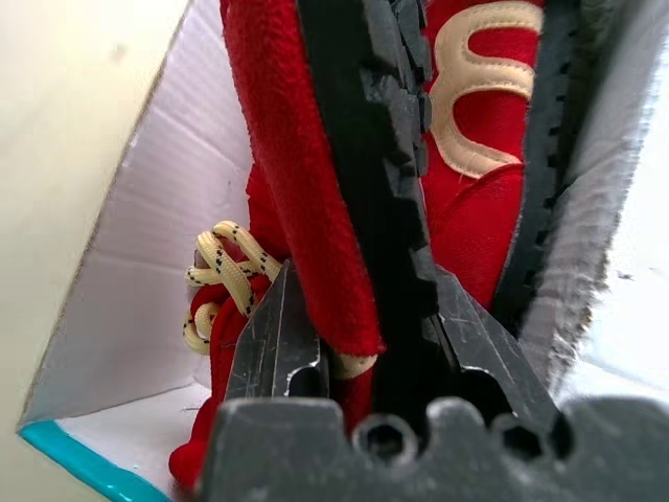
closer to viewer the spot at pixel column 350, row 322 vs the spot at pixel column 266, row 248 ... the spot at pixel column 350, row 322
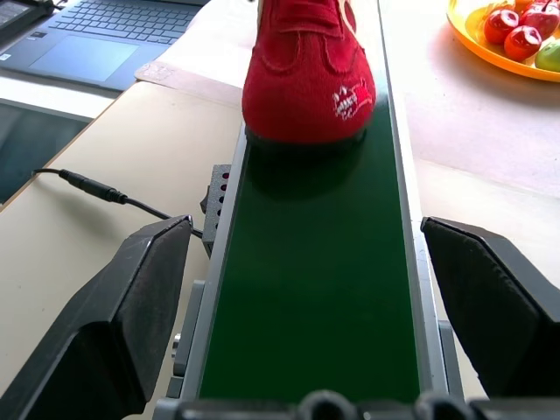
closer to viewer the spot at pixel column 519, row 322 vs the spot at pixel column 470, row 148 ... the spot at pixel column 519, row 322
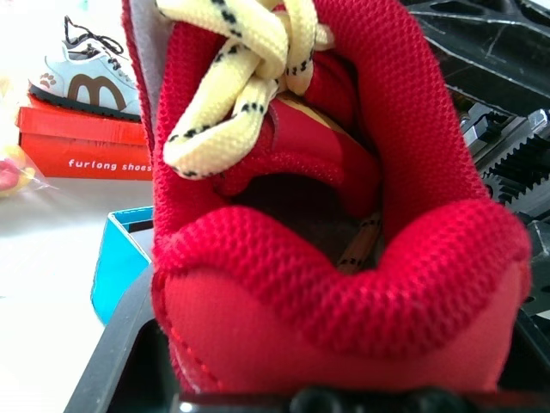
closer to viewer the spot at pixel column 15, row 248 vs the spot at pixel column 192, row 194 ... the spot at pixel column 192, row 194
